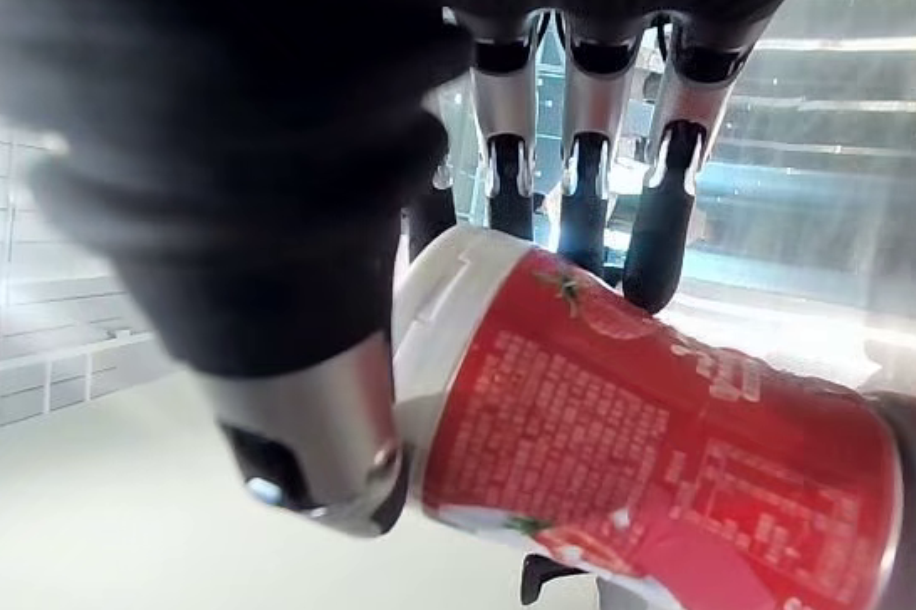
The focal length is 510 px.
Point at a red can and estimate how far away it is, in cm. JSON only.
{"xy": [723, 483], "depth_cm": 9.2}
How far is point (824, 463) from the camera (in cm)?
9.4
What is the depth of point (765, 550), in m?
0.090
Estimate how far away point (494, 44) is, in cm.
12.3
